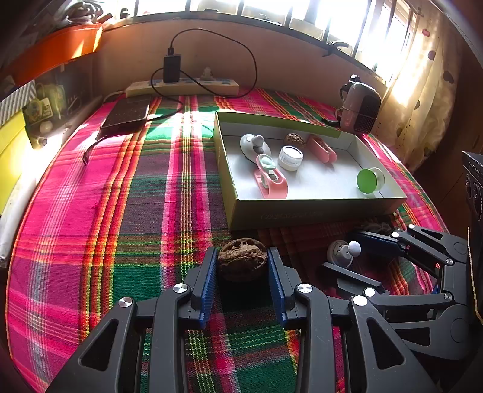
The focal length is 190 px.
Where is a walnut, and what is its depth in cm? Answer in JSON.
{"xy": [242, 259], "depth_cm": 10.4}
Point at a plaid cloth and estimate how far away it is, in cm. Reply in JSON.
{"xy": [116, 227], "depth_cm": 12.6}
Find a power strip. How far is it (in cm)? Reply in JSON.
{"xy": [222, 86], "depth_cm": 34.5}
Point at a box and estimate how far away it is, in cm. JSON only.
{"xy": [324, 193], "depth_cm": 19.6}
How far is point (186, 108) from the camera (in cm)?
28.5
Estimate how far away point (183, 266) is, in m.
0.119
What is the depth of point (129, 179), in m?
0.158
